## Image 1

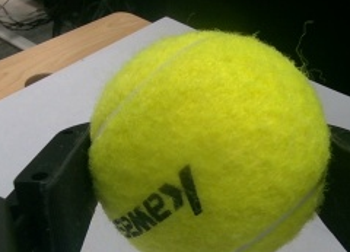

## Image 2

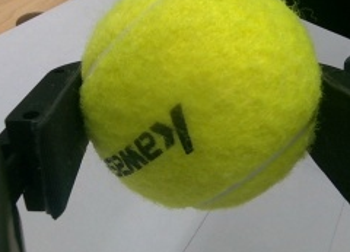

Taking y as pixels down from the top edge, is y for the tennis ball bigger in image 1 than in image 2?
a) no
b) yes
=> b
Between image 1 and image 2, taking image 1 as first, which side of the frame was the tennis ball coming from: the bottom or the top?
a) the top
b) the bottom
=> b
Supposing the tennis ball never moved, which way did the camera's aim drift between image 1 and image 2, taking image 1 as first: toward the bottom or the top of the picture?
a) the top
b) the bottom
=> b
